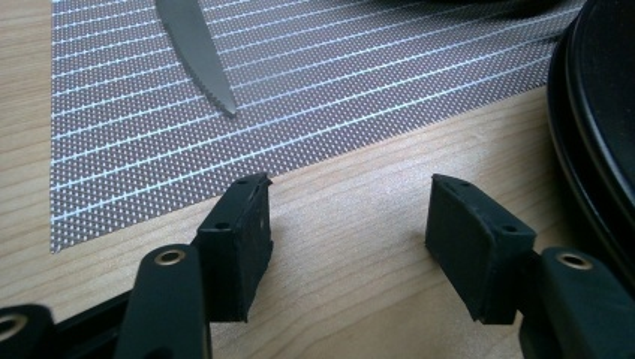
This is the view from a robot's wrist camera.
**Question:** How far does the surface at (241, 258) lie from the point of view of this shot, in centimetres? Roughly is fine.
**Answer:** 7 centimetres.

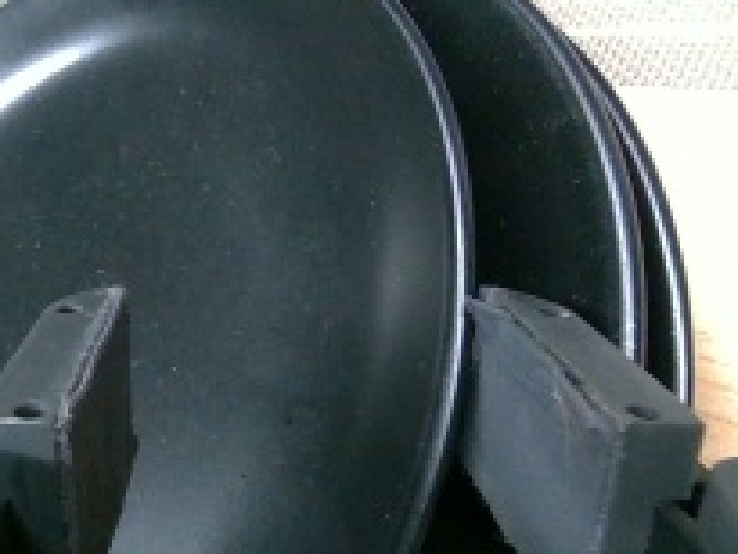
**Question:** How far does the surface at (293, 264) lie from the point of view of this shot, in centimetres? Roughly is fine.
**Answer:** 15 centimetres.

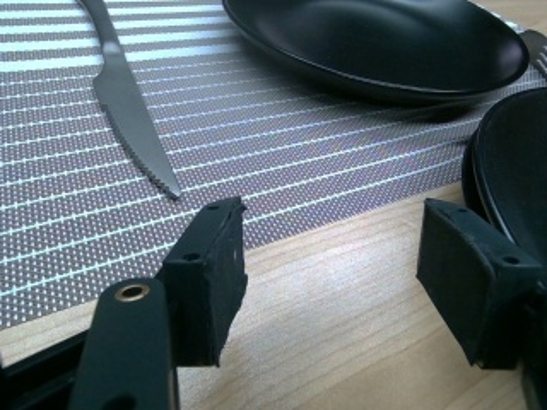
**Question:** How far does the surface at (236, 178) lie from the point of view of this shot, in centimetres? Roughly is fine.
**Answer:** 17 centimetres.

